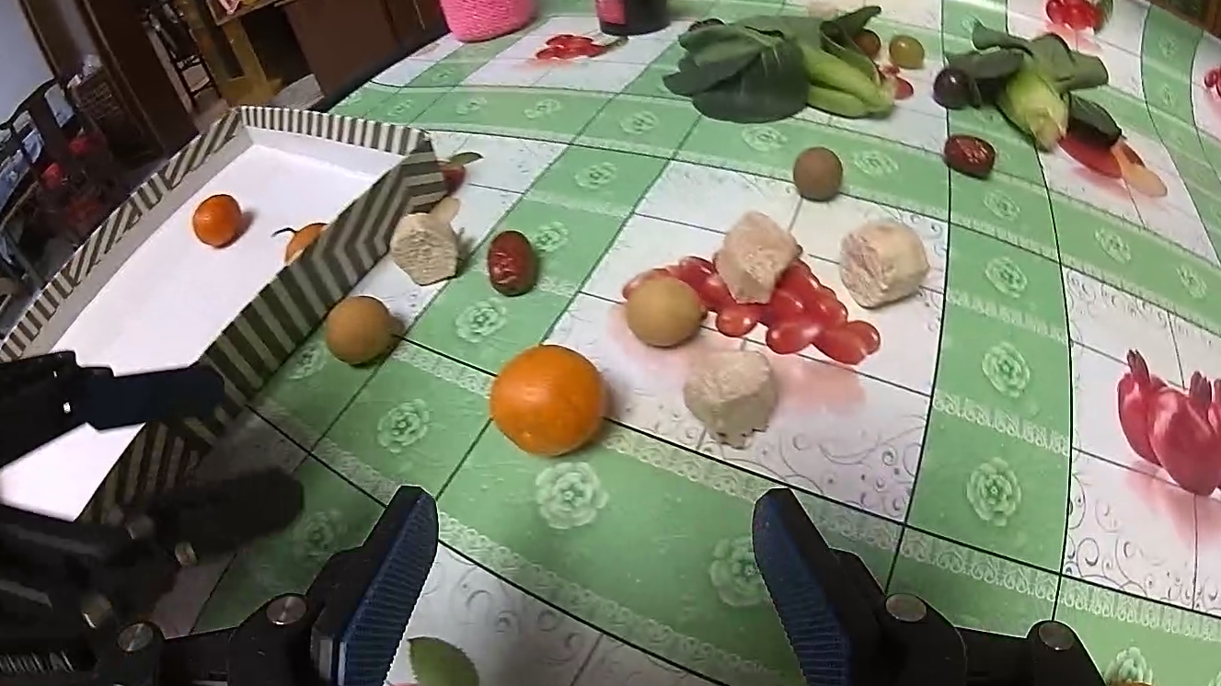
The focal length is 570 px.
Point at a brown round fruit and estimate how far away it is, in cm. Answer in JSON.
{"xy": [818, 171], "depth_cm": 21.8}
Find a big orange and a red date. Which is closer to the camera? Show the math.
Big orange: pixel (548, 399), depth: about 15.7 cm
Red date: pixel (510, 263), depth: about 21.8 cm
Comparison: 15.7 < 21.8
Answer: big orange
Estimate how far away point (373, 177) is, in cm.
29.8
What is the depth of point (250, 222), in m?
0.296
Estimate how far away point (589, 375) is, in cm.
16.2
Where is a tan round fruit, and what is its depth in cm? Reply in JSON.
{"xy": [360, 330], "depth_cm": 20.3}
